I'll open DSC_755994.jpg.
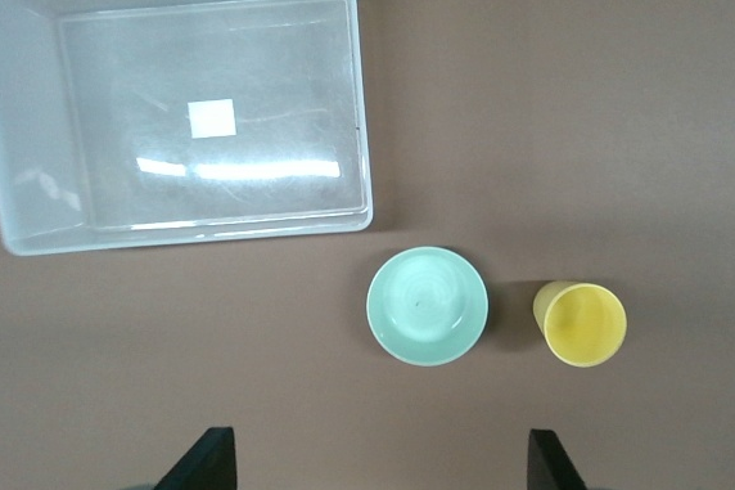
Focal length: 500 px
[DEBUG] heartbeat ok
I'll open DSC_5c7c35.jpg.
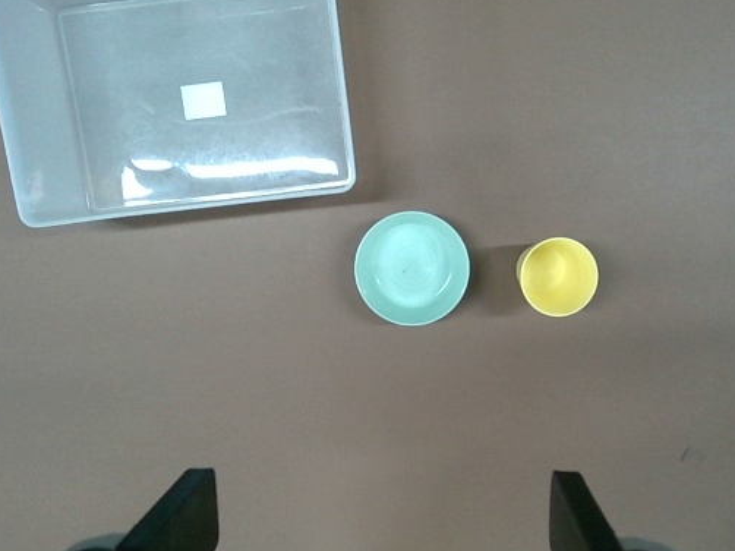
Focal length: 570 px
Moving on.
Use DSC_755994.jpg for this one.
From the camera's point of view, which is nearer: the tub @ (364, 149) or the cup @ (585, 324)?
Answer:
The tub is the nearer one.
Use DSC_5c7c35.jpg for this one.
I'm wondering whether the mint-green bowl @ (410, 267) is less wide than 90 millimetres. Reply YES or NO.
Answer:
NO
